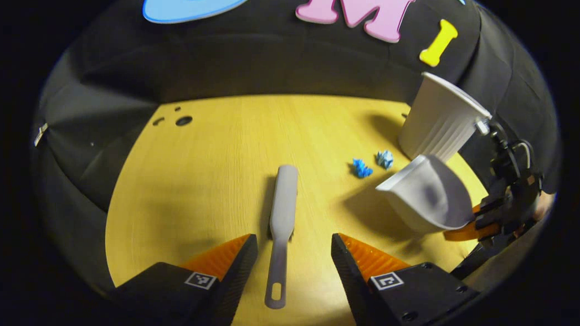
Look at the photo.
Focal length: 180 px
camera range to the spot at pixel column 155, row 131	418 mm
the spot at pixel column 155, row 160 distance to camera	348 mm
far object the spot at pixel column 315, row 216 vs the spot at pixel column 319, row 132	the spot at pixel column 319, row 132
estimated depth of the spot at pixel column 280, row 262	178 mm
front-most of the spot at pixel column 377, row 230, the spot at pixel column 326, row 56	the spot at pixel column 377, row 230
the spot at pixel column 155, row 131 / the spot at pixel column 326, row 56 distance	583 mm
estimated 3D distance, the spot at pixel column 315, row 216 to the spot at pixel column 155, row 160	393 mm
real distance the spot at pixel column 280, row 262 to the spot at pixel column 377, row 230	208 mm
